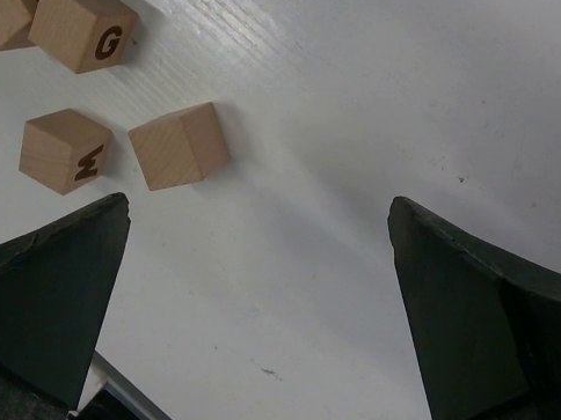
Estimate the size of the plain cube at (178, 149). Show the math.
Real size ≈ 4.1 cm
Opposite edges: (140, 162), (224, 134)
Size in pixels = √((224 - 140)² + (162 - 134)²) = 89 px
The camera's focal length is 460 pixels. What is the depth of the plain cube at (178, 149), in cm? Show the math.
Depth = focal length · real size / size in pixels = 460 · 4.1 / 89 = 21.2 cm
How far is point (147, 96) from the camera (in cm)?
22.7
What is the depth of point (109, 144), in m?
0.24
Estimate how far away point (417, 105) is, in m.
0.19
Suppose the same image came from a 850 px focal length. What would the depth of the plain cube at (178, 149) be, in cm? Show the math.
Depth = focal length · real size / size in pixels = 850 · 4.1 / 89 = 39.2 cm
